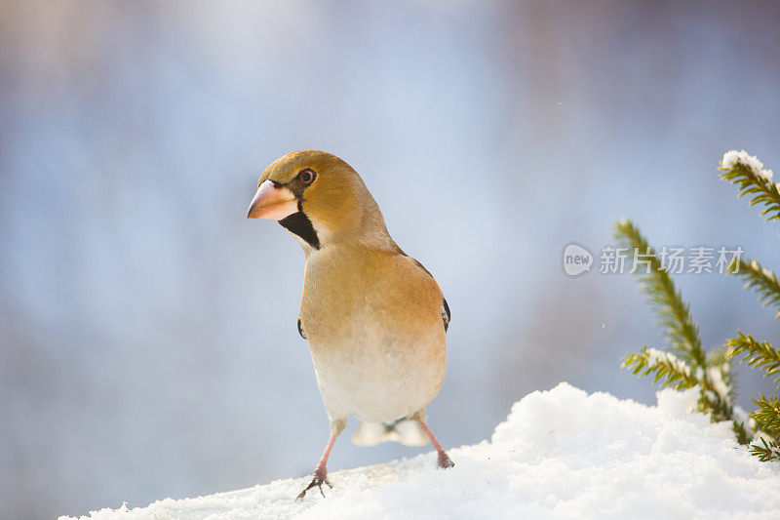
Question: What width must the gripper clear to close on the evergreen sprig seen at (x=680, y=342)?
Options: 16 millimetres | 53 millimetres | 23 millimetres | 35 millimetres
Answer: 35 millimetres

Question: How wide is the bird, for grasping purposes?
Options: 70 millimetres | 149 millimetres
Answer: 70 millimetres

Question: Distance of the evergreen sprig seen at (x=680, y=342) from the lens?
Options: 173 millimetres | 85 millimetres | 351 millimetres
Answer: 351 millimetres

